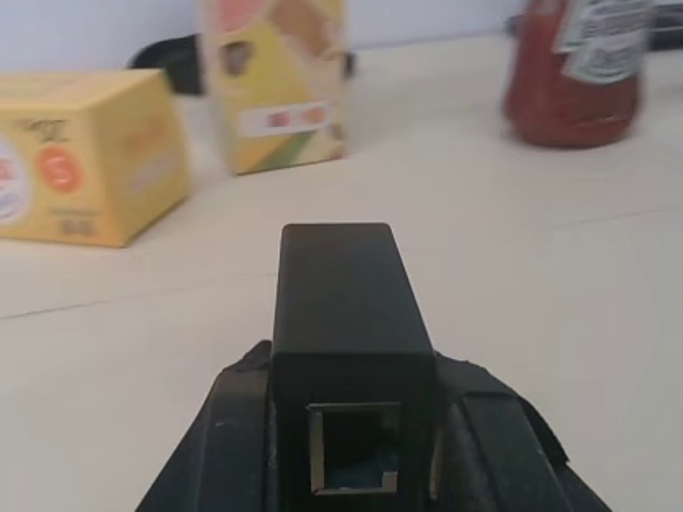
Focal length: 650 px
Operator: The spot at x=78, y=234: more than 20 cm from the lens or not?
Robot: yes
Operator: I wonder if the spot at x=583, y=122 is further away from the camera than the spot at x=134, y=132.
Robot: yes
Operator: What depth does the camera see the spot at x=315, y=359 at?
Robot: 7.6 cm, roughly.
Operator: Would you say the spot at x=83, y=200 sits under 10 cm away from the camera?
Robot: no
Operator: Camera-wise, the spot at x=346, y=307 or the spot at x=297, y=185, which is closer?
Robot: I'd say the spot at x=346, y=307.
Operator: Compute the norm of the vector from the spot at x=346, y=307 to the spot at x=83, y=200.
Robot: Just about 19.5 cm.
